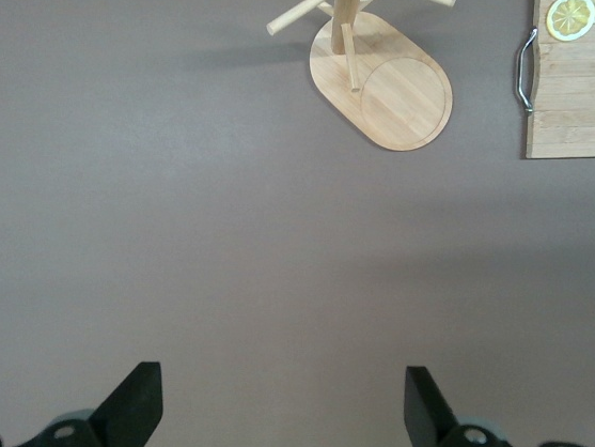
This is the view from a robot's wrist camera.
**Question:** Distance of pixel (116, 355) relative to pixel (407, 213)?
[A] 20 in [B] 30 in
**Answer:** A

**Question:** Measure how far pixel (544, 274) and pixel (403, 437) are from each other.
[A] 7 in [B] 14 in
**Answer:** B

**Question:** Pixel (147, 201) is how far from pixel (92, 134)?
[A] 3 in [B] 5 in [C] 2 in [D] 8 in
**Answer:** B

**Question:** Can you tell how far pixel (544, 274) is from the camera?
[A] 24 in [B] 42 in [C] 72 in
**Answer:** A

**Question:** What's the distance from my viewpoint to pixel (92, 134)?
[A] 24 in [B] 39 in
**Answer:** A

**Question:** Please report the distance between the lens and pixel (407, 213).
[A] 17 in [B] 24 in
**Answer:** B

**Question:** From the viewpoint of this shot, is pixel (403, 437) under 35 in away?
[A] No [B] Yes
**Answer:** B

